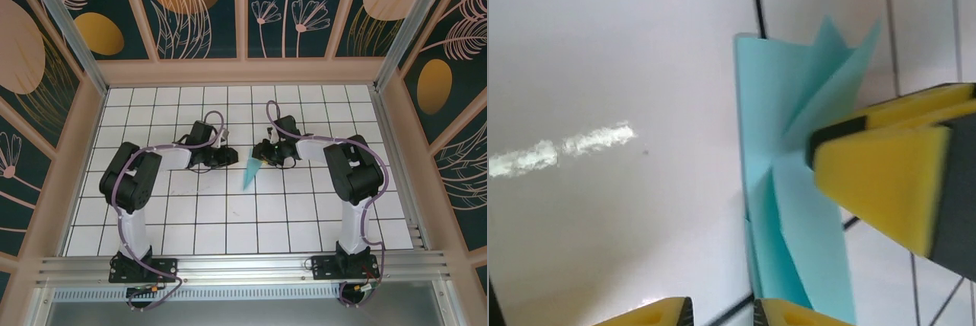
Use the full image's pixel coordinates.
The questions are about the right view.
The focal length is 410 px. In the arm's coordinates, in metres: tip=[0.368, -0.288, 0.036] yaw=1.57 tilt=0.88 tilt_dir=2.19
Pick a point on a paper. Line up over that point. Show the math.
Paper: at (788, 153)
Where the gripper would land: (657, 292)
Gap right in the image ~ 0.055 m
Gap up in the image ~ 0.039 m
Image right, in the arm's axes = (cos(yaw), sin(yaw)) = (cos(1.57), sin(1.57)) = (0.001, 1.000)
Image up, in the arm's axes = (-sin(yaw), cos(yaw)) = (-1.000, 0.001)
Move = gap right * image right + gap up * image up = 0.055 * (0.001, 1.000) + 0.039 * (-1.000, 0.001) = (-0.039, 0.055) m
Goal = tip + move = (0.368, -0.288) + (-0.039, 0.055) = (0.329, -0.233) m
Length of the move = sqrt((-0.039)**2 + 0.055**2) = 0.067 m
Lined up already (within 0.02 m)? 0.067 >= 0.02, so no
